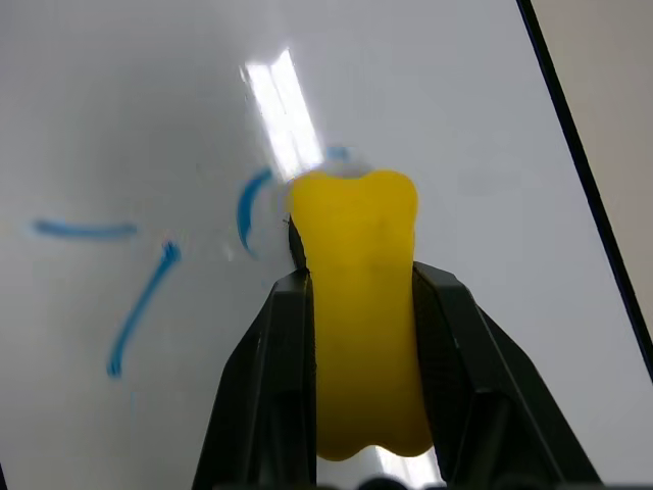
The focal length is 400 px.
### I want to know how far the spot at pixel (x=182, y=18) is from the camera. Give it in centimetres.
11.6

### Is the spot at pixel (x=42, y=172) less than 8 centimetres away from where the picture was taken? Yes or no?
No.

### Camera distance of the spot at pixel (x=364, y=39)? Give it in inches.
4.8

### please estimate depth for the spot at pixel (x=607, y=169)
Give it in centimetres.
13.3

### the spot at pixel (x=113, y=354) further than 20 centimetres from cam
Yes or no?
No.

